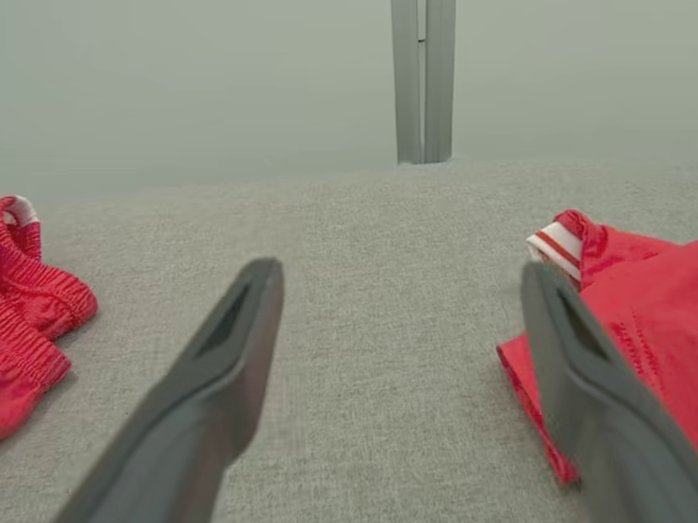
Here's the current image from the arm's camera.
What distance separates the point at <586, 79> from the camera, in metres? about 0.781 m
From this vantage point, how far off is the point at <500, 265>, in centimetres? about 34.1 cm
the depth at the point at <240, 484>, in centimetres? about 23.7 cm
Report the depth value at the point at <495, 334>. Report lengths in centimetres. about 29.2 cm
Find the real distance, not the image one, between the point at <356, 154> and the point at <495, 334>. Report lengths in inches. about 21.8 in
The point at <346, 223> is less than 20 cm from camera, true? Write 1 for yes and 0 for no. 0
